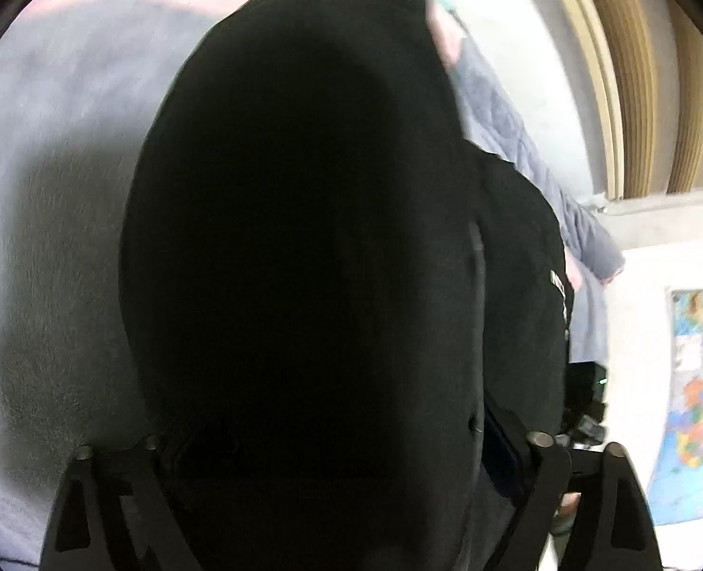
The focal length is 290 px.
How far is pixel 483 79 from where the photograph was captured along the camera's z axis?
0.34 m

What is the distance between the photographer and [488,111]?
1.159ft

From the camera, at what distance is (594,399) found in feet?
0.83

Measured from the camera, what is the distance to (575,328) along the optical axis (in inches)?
21.03

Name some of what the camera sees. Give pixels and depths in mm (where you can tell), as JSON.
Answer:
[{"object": "large black garment", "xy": [300, 258]}, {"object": "grey quilted blanket", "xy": [519, 133], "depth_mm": 402}, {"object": "pale grey bed cover", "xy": [50, 212]}]

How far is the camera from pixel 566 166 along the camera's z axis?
621mm

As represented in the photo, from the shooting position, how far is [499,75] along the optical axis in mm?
419

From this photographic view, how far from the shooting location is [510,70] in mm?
401

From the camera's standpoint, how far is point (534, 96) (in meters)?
0.44
